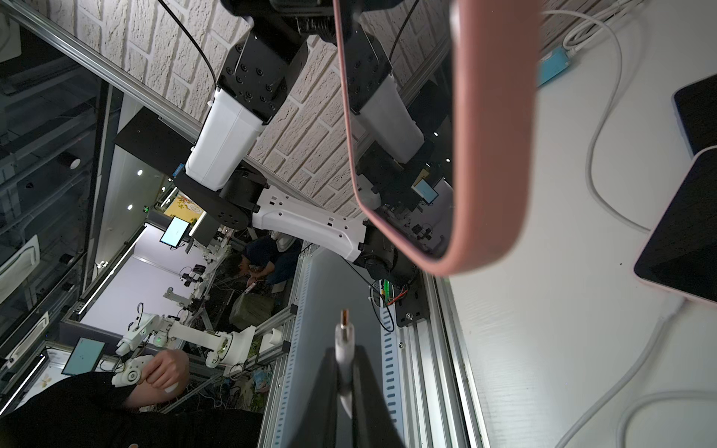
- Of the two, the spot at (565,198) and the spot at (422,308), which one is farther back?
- the spot at (422,308)
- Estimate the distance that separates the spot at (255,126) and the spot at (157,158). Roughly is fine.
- 63 cm
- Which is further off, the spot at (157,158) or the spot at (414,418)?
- the spot at (157,158)
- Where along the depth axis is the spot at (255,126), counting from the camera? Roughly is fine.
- 28 cm
